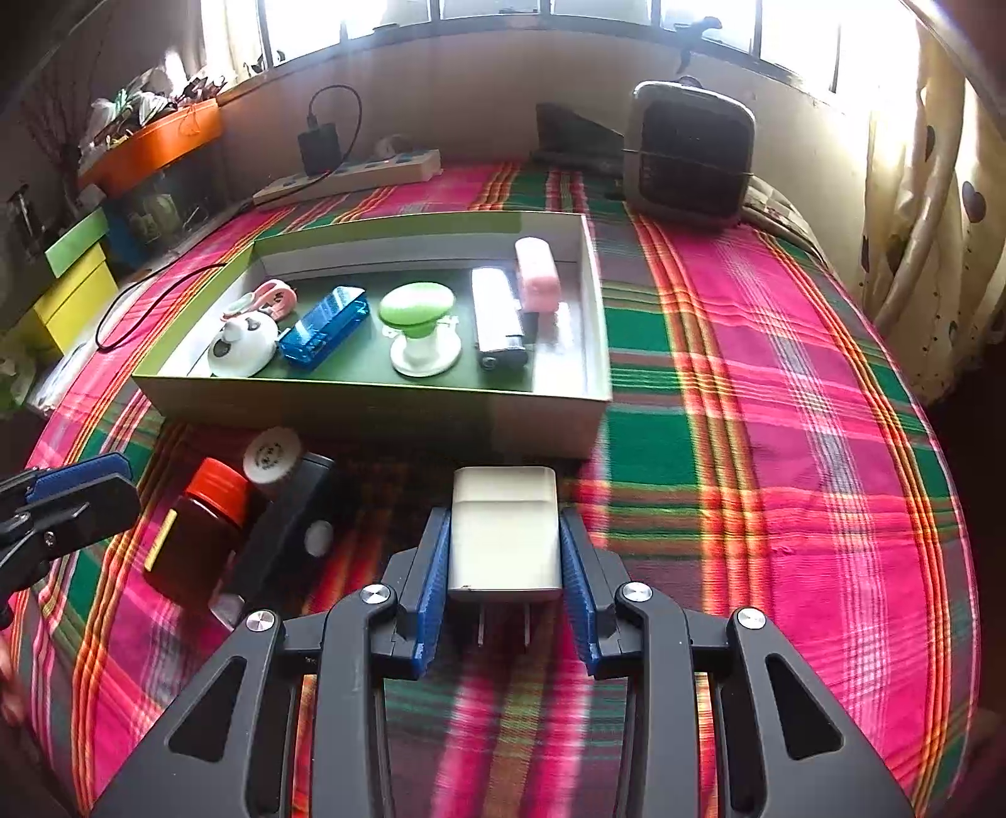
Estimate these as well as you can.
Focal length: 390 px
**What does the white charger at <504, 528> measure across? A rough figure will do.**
3cm

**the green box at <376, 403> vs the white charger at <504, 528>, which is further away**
the green box

